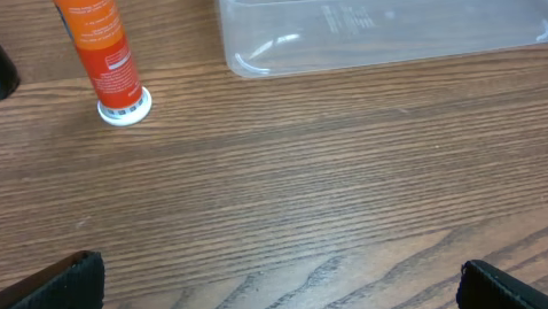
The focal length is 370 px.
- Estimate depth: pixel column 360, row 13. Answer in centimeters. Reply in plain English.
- Pixel column 360, row 13 is at a depth of 23.4 cm.
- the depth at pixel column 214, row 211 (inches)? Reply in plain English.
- Pixel column 214, row 211 lies at roughly 8.4 in from the camera.
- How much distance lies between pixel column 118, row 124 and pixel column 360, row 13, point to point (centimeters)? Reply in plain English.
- The vector from pixel column 118, row 124 to pixel column 360, row 13 has a length of 17.2 cm.
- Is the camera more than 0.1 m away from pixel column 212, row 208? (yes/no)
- Yes.
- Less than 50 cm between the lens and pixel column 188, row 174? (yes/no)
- Yes.
